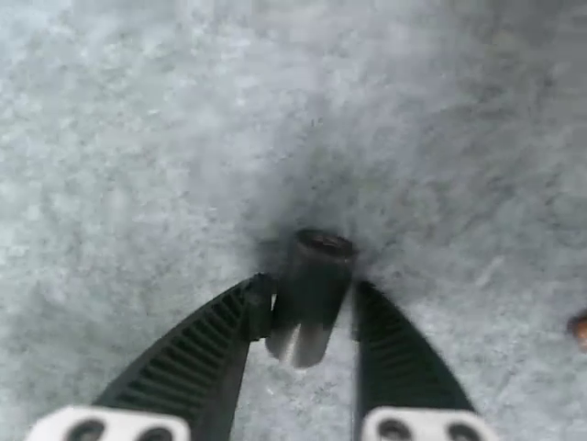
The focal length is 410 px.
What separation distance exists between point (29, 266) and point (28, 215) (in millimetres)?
17

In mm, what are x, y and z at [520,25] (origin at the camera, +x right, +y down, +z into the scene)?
(52, -47, 99)

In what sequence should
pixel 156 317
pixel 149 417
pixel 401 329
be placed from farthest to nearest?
pixel 156 317 > pixel 401 329 > pixel 149 417

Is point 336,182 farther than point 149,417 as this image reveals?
Yes

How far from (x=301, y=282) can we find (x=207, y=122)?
5.0cm

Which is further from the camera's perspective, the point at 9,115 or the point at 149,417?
the point at 9,115

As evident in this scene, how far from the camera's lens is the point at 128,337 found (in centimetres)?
13.4

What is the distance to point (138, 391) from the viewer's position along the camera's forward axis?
82 mm

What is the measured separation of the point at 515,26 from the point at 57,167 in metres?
0.127

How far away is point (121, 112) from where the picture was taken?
0.113 meters

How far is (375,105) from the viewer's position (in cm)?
10.7

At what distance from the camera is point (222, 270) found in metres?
0.124

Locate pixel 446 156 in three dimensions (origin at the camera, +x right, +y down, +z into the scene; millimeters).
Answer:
(38, -17, 109)

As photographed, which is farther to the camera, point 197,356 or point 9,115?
point 9,115

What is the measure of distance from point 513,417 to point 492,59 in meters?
0.107

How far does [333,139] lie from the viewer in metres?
0.111

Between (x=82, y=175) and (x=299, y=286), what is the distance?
71 millimetres

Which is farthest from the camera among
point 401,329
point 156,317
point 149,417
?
point 156,317

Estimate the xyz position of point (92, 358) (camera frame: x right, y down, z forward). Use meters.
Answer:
(-0.070, 0.046, 0.138)

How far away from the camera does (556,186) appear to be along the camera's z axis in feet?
0.357

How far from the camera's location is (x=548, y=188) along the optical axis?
10.9 cm

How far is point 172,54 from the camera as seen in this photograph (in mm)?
108

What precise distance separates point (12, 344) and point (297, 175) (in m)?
0.113
